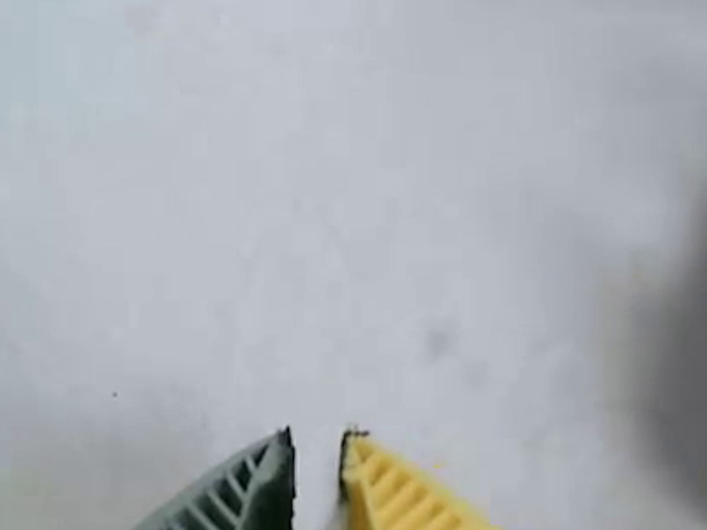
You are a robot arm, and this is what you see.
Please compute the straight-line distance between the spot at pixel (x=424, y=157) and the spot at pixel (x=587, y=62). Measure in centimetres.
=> 7.7cm
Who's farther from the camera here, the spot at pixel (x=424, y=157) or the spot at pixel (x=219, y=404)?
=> the spot at pixel (x=424, y=157)
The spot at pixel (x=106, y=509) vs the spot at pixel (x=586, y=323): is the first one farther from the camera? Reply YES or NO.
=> NO
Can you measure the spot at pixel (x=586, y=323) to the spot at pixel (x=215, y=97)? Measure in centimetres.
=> 15.3cm
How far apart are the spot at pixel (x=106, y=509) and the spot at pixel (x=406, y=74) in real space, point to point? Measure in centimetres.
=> 18.4cm
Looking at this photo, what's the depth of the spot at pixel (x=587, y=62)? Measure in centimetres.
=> 29.8cm
